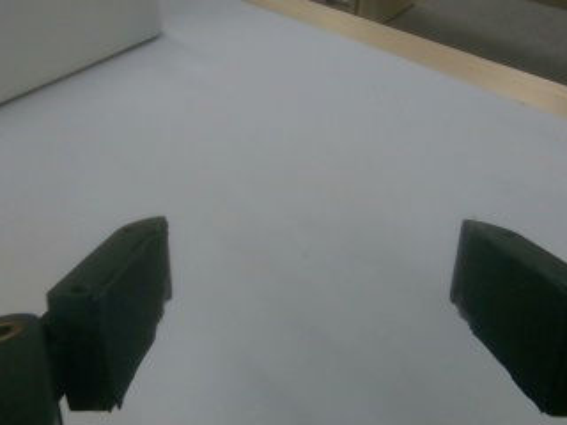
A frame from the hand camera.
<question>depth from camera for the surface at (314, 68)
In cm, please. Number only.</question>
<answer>35.3</answer>
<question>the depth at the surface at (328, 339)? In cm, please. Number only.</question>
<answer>19.3</answer>
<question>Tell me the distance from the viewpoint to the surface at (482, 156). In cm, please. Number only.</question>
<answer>27.9</answer>
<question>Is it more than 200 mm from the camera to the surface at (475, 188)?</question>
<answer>Yep</answer>
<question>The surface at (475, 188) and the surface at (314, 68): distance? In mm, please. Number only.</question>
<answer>180</answer>
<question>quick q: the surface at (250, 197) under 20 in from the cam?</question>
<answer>Yep</answer>
